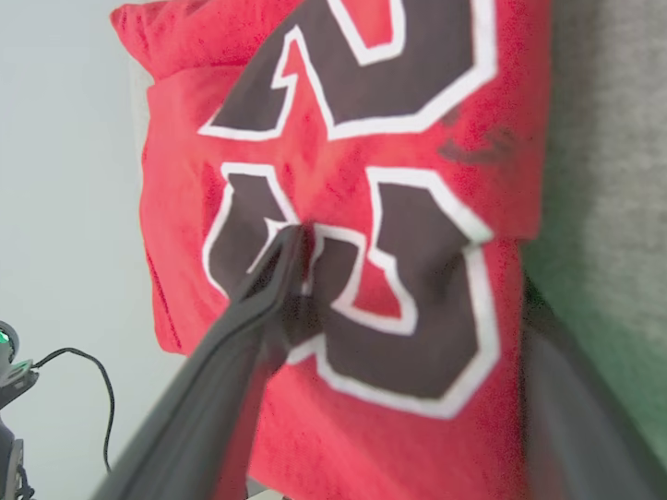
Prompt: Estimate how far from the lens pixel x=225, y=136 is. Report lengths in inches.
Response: 5.1

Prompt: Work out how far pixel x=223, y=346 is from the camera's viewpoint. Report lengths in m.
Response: 0.078

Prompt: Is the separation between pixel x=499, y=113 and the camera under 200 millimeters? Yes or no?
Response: Yes.

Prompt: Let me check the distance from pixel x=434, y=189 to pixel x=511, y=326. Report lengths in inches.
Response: 1.0

